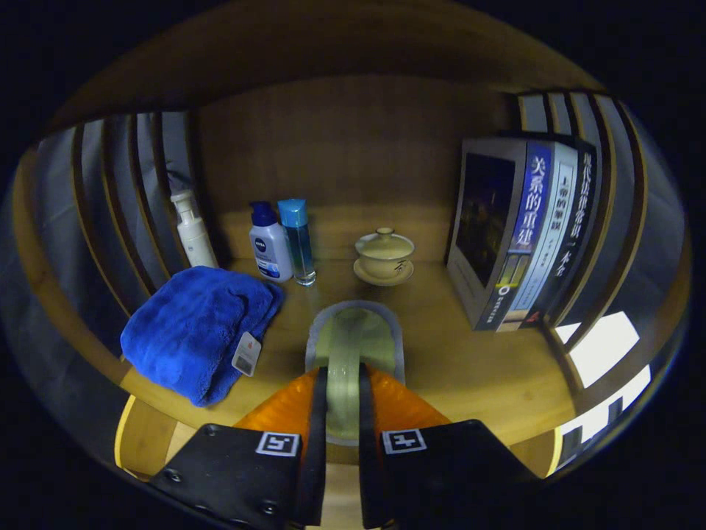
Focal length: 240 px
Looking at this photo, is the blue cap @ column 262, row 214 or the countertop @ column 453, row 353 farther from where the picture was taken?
the blue cap

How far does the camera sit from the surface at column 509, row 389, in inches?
roughly 7.1 inches

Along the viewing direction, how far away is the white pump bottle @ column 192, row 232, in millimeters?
roughly 308 millimeters

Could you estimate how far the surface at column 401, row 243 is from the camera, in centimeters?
roughly 34.1 centimeters

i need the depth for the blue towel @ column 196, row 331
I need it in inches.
roughly 7.3 inches

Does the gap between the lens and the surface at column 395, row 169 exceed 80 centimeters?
no

